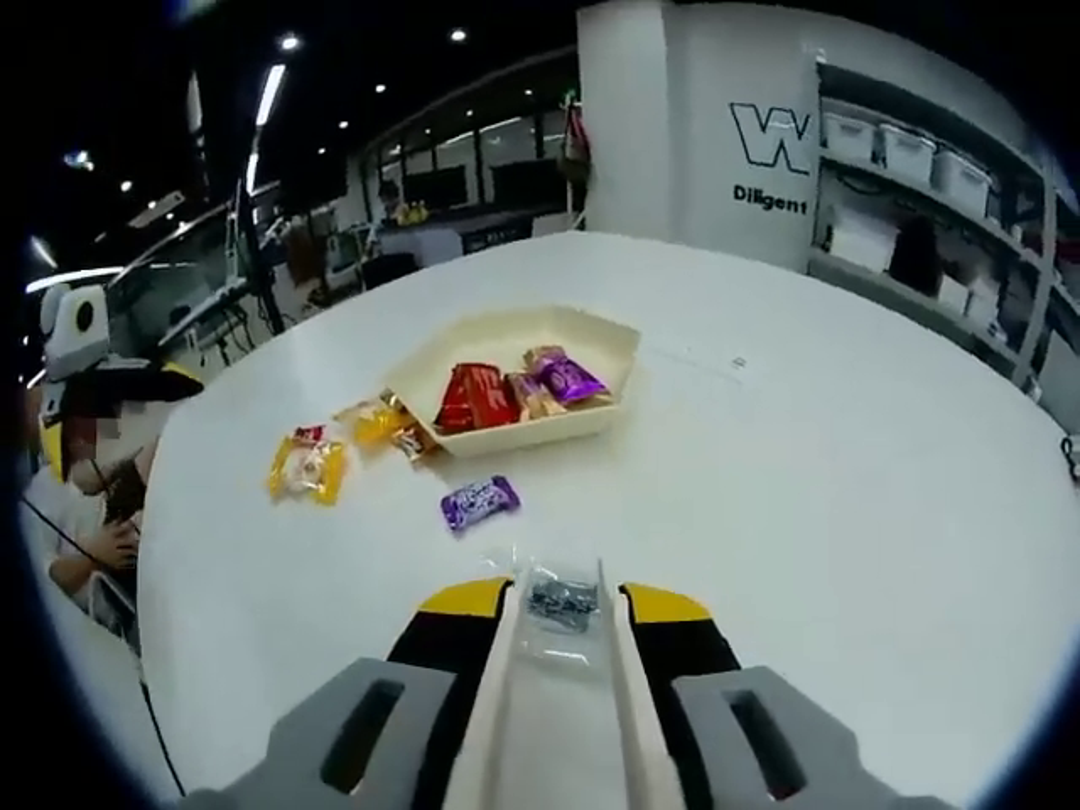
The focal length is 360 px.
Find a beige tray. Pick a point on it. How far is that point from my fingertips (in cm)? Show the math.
Where the fingertips would meet: at (590, 567), depth ≈ 12.8 cm
Beige tray: at (601, 345), depth ≈ 33.0 cm
Forward = object depth - fingertip depth = 33.0 - 12.8 = 20.2 cm
Right of the fingertips ≈ 2.7 cm
Down from the fingertips ≈ -12.8 cm
Straight-line distance = sqrt(forward^2 + right^2 + down^2) = sqrt(20.2^2 + 2.7^2 + (-12.8)^2) = 24.1 cm
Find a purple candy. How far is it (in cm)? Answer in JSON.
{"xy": [469, 505], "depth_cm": 20.0}
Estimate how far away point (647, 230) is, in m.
2.186
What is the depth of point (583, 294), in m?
0.495
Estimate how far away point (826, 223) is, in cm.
139.3
